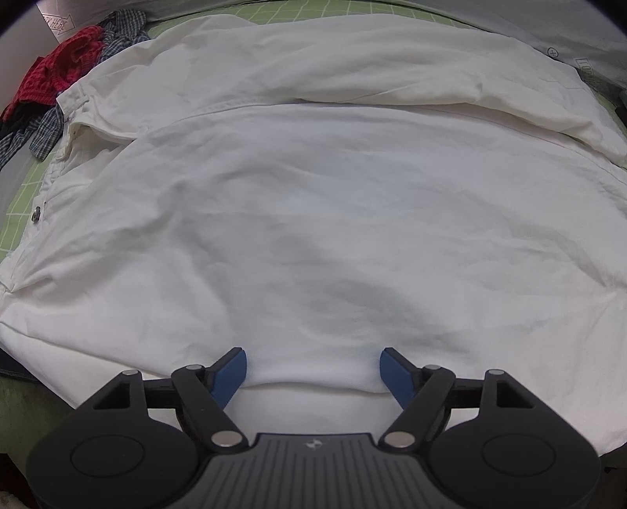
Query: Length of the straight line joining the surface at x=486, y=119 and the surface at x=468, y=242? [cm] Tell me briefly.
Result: About 15.1 cm apart.
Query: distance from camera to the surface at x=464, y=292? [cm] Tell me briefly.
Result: Estimated at 16.5 cm.
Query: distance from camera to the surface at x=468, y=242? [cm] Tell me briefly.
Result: 17.9 cm from the camera.
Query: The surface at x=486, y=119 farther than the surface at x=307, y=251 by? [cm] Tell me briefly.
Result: By about 4.8 cm.
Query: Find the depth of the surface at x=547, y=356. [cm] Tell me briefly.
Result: About 15.5 cm from the camera.
